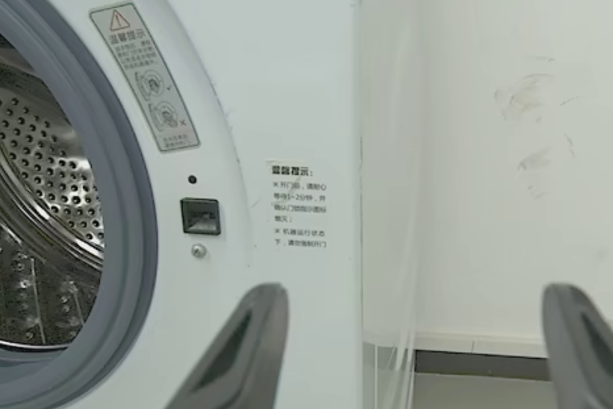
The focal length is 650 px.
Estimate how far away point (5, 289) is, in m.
0.768
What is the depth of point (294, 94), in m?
0.334
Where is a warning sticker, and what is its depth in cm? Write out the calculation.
Pixel: (120, 25)
Opposite edges: (111, 7), (184, 148)
Apparent size = √((184 − 111)² + (148 − 7)²) = 159 px
Real size ≈ 8.2 cm
Distance = focal length × real size / apparent size = 650 × 8.2 / 159 = 33.5 cm
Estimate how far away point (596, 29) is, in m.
0.899
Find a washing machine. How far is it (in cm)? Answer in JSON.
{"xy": [142, 150], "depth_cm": 37.6}
